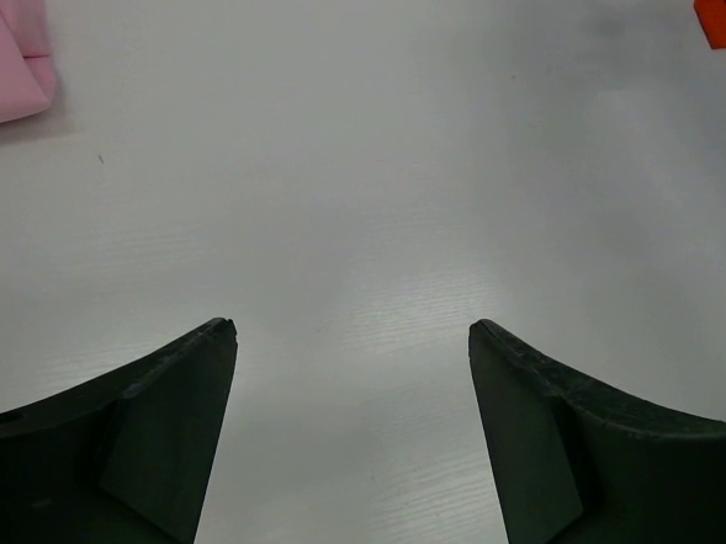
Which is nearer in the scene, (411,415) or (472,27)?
(411,415)

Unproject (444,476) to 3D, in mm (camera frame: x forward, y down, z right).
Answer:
(352, 151, 60)

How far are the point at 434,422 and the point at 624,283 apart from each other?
8.72 inches

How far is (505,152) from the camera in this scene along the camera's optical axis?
0.436 metres

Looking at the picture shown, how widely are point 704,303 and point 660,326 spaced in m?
0.061

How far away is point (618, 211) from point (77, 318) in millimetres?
459

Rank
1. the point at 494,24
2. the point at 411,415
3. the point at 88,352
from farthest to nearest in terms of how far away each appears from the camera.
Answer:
1. the point at 494,24
2. the point at 411,415
3. the point at 88,352

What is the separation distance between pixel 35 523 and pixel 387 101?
405 mm

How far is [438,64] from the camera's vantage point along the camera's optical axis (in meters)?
0.442

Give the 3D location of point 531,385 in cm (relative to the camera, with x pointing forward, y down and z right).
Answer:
(9.1, 2.2, 3.2)

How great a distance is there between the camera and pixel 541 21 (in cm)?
48.7

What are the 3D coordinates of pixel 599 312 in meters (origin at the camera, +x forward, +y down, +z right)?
(0.417, 0.035, 0.208)

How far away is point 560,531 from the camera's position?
7.9 centimetres

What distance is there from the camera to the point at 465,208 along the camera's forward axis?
0.412m

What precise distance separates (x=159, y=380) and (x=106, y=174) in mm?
306

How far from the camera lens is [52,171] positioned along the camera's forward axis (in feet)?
1.120

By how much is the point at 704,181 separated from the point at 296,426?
0.469 m

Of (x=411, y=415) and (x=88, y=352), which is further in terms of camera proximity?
(x=411, y=415)

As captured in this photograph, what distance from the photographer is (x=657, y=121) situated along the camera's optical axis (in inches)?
19.28

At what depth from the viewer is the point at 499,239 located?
0.412 m

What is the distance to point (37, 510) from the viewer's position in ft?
0.207

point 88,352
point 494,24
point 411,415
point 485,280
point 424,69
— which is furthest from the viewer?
point 494,24

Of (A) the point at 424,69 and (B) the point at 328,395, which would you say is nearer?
(B) the point at 328,395
